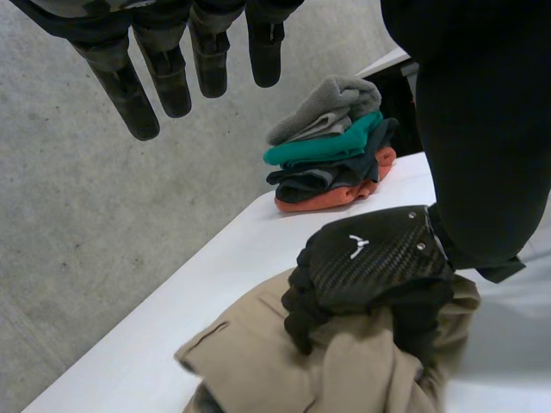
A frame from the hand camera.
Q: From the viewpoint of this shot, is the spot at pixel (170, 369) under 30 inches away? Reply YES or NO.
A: YES.
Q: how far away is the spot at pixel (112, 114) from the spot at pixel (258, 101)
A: About 19.9 inches.
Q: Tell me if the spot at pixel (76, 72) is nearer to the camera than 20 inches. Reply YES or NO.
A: NO.
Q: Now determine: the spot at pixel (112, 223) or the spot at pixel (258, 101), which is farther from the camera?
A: The spot at pixel (258, 101).
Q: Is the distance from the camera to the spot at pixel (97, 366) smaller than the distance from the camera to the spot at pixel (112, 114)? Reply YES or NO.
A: YES.
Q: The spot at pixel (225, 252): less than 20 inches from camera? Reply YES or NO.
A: NO.
